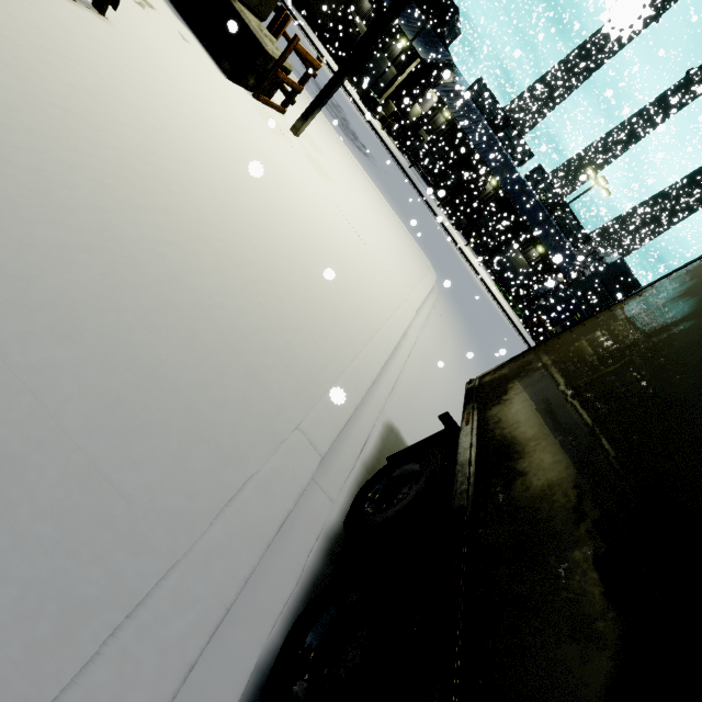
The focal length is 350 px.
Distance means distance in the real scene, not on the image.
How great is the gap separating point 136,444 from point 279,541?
116 centimetres

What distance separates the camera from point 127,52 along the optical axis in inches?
157

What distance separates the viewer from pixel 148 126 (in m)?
3.49

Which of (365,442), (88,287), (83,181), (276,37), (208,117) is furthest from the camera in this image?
(276,37)

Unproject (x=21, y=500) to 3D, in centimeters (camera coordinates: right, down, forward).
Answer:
(-133, 60, 141)

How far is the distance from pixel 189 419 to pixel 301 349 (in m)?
1.45

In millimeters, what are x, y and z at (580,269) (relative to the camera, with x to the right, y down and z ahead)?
(25287, -8992, 38625)

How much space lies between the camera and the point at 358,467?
3559 mm

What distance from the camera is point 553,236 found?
38.5 m

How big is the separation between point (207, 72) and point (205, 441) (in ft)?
20.2

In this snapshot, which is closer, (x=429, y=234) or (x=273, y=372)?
(x=273, y=372)

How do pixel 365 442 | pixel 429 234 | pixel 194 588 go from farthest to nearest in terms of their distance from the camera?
pixel 429 234 → pixel 365 442 → pixel 194 588

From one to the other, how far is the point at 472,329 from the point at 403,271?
18.3 feet

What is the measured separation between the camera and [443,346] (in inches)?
338

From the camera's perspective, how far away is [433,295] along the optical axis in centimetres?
1049

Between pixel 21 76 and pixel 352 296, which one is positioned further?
pixel 352 296

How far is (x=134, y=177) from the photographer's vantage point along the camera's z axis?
116 inches

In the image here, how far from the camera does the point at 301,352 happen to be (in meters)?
3.41

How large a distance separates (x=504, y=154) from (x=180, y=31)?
4169cm

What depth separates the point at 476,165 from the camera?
133 feet

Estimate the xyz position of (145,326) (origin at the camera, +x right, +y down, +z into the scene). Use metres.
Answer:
(-1.32, -0.16, 2.25)

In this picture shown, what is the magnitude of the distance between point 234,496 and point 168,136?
369cm

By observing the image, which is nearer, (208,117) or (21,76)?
(21,76)
